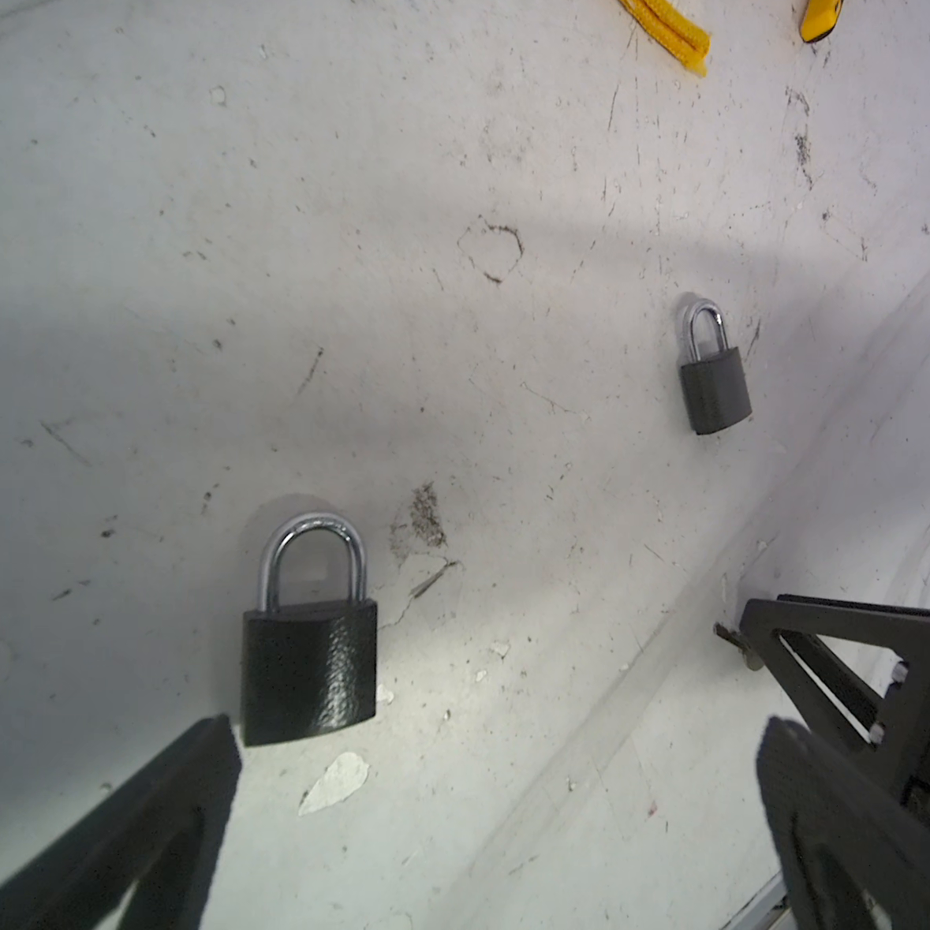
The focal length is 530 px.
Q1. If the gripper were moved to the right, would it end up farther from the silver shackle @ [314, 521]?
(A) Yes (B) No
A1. (A) Yes

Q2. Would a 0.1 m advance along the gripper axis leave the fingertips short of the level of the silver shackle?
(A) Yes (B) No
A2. (B) No

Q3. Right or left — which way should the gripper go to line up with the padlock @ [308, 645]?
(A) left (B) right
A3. (A) left

